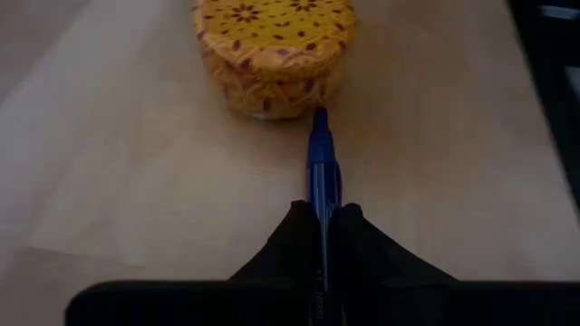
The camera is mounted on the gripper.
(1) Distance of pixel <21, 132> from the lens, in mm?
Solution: Roughly 106 mm.
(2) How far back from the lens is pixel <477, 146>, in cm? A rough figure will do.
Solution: I'd estimate 11 cm.
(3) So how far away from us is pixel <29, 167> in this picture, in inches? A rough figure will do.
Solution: Roughly 4 in.
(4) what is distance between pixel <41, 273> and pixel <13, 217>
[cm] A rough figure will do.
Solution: Straight line: 2 cm.
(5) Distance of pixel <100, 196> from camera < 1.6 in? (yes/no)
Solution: no
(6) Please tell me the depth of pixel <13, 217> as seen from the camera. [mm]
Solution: It's roughly 92 mm from the lens.
